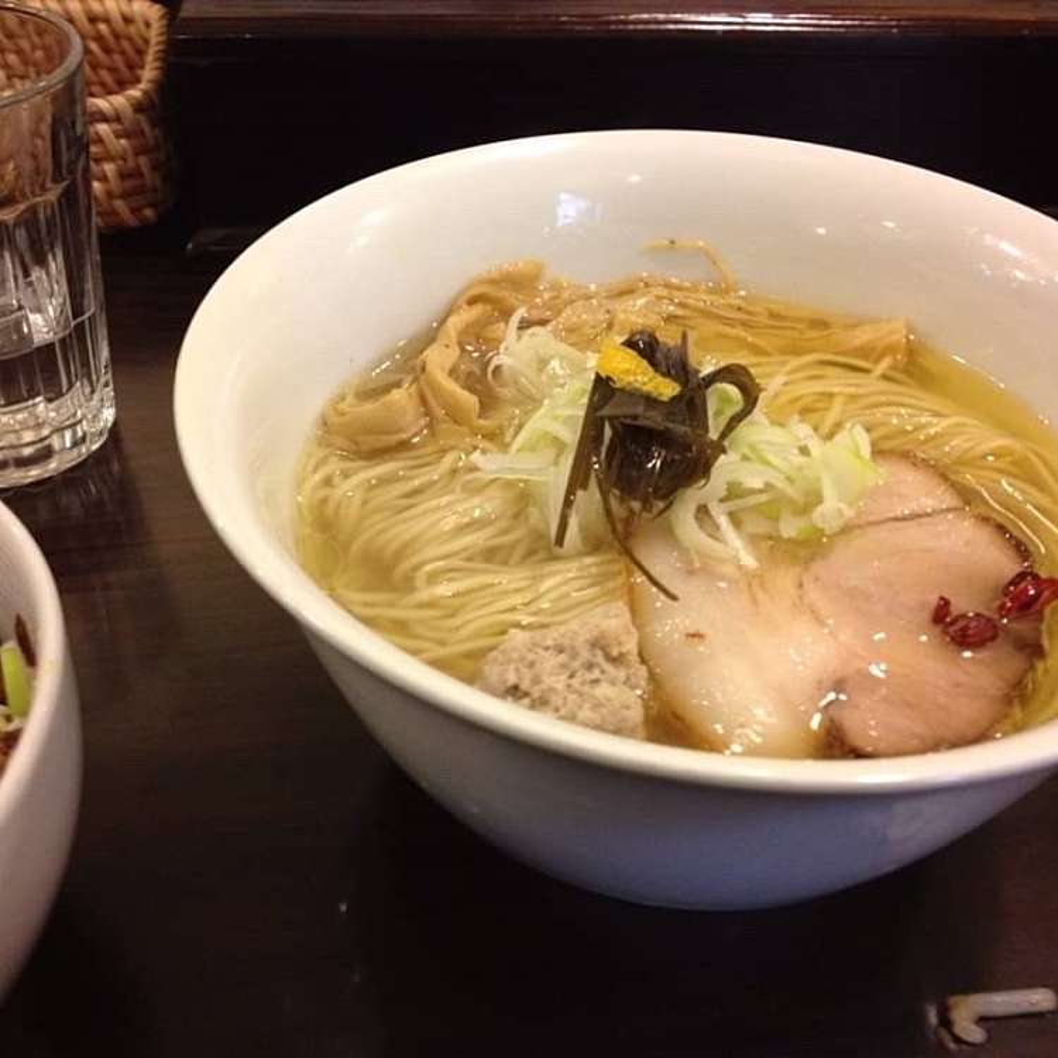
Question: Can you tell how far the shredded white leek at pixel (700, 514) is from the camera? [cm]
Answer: 42.0 centimeters

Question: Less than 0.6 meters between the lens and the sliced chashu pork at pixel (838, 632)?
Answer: Yep

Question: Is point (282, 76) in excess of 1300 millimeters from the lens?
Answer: Nope

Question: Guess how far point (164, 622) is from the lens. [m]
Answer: 0.441 meters

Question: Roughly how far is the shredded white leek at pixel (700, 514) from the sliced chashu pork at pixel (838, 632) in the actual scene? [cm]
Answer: 4.0 centimeters

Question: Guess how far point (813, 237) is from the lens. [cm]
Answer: 48.5 centimeters

